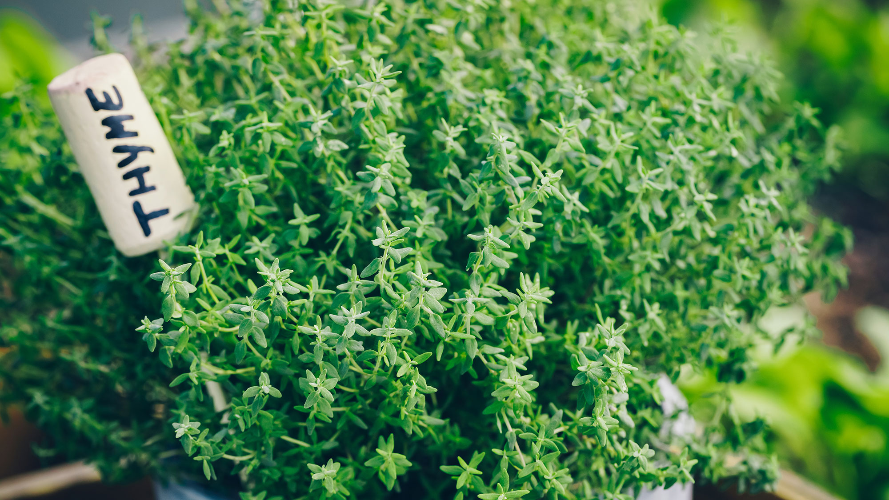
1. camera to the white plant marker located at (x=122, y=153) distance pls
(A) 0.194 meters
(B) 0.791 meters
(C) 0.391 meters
A
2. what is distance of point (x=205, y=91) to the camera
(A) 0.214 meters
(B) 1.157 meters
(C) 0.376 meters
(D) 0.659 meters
A
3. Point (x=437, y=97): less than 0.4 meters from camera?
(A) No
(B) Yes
B
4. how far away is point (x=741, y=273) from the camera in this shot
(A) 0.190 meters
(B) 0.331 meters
A
